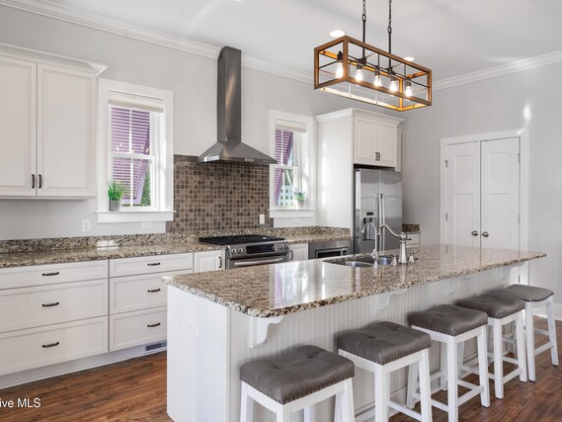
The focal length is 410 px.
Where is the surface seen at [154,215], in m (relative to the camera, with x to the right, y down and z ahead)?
(-1.24, 0.05, 3.96)

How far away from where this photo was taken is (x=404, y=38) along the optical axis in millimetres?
4149

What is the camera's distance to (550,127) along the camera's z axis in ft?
15.5

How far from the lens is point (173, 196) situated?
4095 mm

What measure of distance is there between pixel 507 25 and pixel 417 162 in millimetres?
2378

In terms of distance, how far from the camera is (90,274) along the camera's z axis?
305 cm

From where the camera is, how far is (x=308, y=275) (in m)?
2.31

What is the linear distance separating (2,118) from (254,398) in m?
2.64

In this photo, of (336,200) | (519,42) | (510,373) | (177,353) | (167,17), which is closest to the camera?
(177,353)

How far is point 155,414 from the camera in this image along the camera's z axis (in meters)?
2.46

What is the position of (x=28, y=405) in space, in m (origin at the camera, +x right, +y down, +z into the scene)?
(-1.62, 1.24, 2.56)

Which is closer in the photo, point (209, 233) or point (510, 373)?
point (510, 373)

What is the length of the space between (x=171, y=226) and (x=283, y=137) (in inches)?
78.3

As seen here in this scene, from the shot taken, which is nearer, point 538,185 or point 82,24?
point 82,24

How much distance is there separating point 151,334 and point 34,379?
2.89ft

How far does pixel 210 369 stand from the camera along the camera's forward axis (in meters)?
1.91

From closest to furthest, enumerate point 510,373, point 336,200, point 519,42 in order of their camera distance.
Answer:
point 510,373 → point 519,42 → point 336,200

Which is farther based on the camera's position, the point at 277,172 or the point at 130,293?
the point at 277,172

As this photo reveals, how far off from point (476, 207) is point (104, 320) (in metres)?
4.58

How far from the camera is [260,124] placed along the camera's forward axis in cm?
485

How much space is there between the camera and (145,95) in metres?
3.90

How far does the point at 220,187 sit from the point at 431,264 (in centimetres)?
247

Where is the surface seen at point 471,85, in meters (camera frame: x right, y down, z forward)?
(2.48, -1.63, 5.40)
